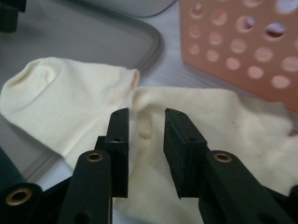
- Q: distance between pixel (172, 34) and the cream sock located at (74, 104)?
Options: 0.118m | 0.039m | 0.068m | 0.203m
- 0.118m
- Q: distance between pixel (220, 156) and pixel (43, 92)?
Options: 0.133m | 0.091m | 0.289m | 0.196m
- 0.133m
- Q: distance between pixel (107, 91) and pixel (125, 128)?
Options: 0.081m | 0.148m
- 0.081m
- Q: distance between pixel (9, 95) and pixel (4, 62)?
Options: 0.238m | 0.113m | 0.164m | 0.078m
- 0.078m
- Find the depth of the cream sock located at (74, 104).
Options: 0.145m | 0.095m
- 0.145m
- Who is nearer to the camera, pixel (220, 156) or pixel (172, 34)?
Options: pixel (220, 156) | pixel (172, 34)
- pixel (220, 156)
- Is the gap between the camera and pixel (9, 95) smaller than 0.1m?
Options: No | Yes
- No
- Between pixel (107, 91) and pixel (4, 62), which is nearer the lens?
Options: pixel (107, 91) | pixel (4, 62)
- pixel (107, 91)
